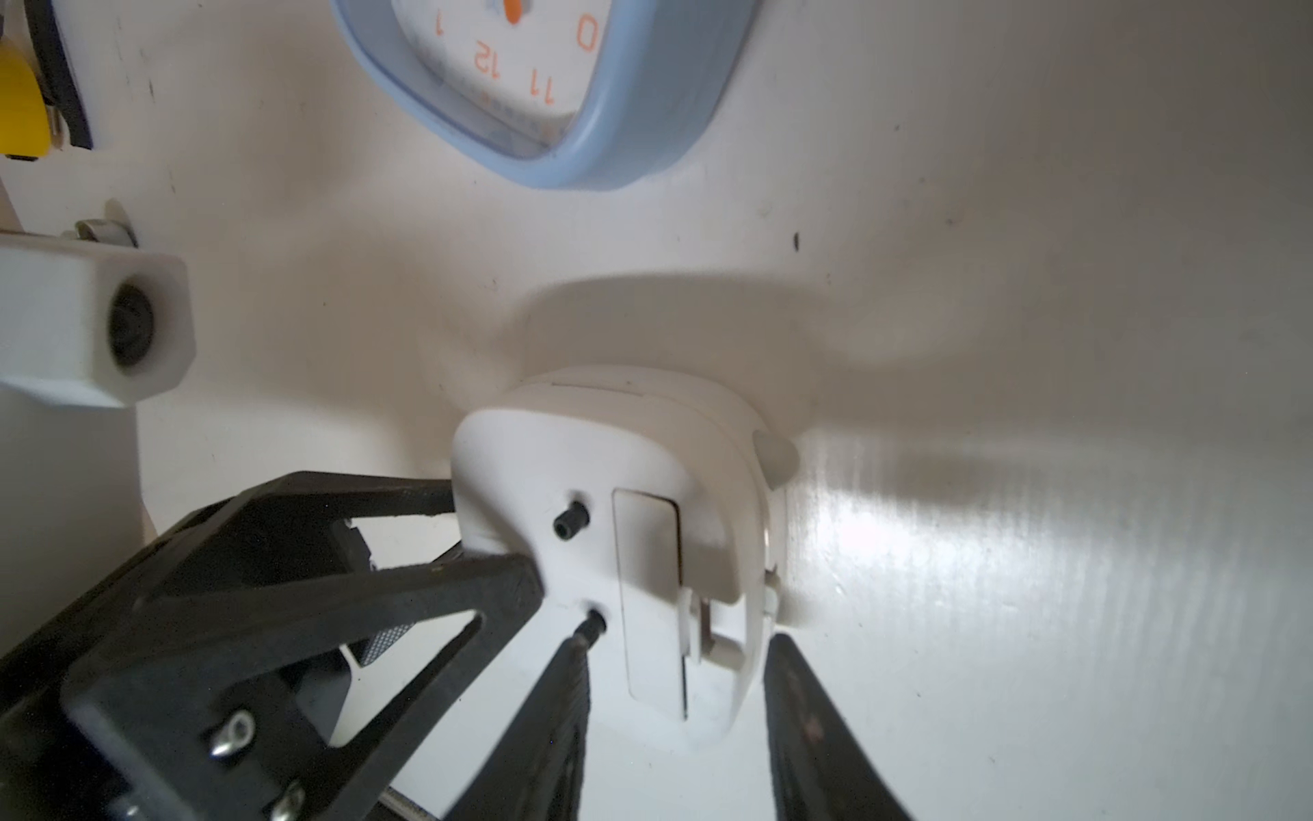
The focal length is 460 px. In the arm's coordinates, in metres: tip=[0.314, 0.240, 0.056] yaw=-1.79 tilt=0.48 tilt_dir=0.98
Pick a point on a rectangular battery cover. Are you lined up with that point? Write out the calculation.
Rectangular battery cover: pixel (647, 604)
Where the gripper would land: (693, 624)
Error right in the image ≈ -0.012 m
Error up in the image ≈ 0.002 m
Image right, in the arm's axes = (cos(yaw), sin(yaw)) = (cos(-1.79), sin(-1.79)) = (-0.217, -0.976)
Image up, in the arm's axes = (-sin(yaw), cos(yaw)) = (0.976, -0.217)
Move = error right × image right + error up × image up = -0.012 × (-0.217, -0.976) + 0.002 × (0.976, -0.217) = (0.005, 0.011) m
New position = tip + move = (0.314, 0.240) + (0.005, 0.011) = (0.319, 0.251) m
Length of the move = √(0.005² + 0.011²) = 0.012 m
Lined up (within 0.02 m)? 0.012 < 0.02, so yes
